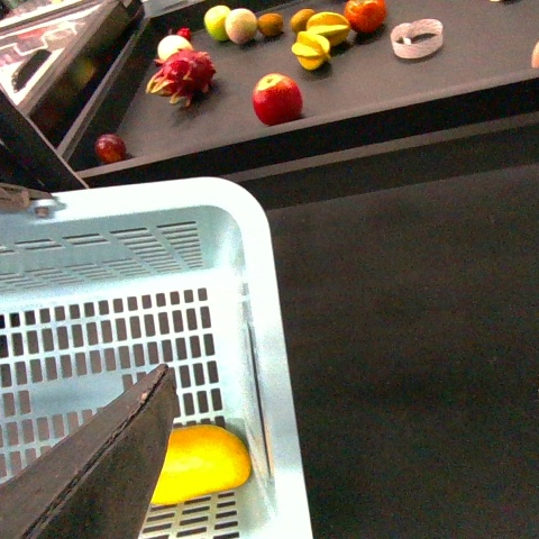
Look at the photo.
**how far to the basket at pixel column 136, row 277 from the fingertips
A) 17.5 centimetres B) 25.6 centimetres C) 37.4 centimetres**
C

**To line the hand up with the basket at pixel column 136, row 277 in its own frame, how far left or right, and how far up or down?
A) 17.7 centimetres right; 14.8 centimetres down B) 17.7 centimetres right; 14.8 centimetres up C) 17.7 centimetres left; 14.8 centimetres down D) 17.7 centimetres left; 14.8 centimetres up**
C

